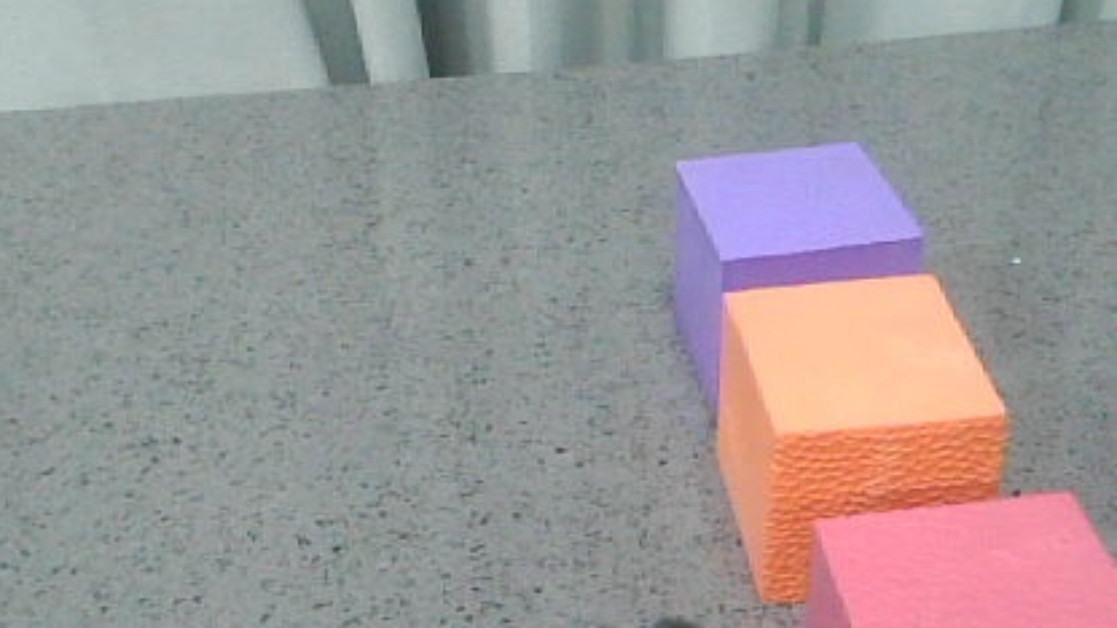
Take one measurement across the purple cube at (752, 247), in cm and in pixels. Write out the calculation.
True size ≈ 7.3 cm
Edge pixels: (678, 297), (873, 167)
Size in pixels = sqrt((873 - 678)^2 + (297 - 167)^2) = 234 px
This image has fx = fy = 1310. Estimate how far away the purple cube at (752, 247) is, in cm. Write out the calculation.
Distance from the camera = focal length * true size / size in pixels = 1310 * 7.3 / 234 = 40.9 cm
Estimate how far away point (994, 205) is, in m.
0.510
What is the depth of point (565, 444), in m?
0.403
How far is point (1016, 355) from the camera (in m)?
0.434
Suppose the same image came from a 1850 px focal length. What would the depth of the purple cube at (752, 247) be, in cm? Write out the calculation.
Distance from the camera = focal length * true size / size in pixels = 1850 * 7.3 / 234 = 57.7 cm
